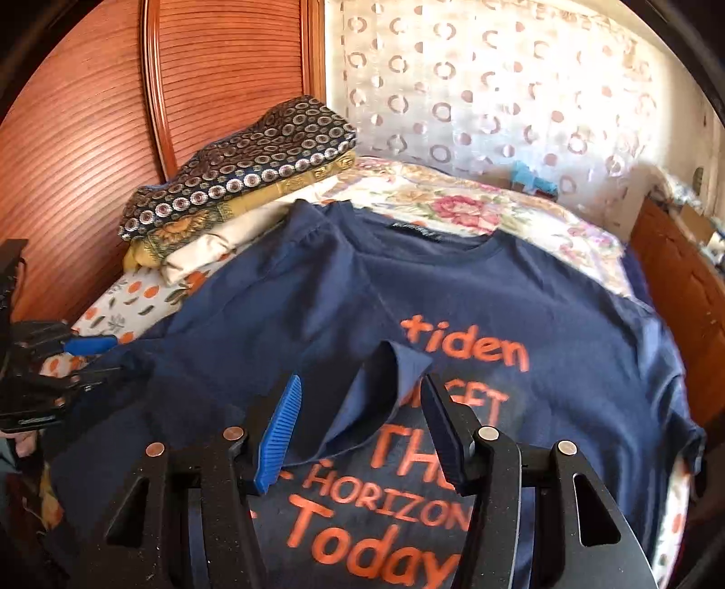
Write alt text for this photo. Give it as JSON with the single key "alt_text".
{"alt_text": "Black gripper fingers with blue pads over a dark blue T-shirt with orange lettering, spread on a bed beside a stack of folded fabrics."}
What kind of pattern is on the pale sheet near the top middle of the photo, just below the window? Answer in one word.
floral
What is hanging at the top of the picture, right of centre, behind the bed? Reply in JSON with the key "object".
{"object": "curtain"}
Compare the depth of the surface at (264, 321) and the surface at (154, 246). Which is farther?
the surface at (154, 246)
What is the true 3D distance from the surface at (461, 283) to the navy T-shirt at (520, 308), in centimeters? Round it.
5 cm
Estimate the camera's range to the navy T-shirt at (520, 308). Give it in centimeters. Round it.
17 cm
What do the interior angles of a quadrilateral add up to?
360 degrees
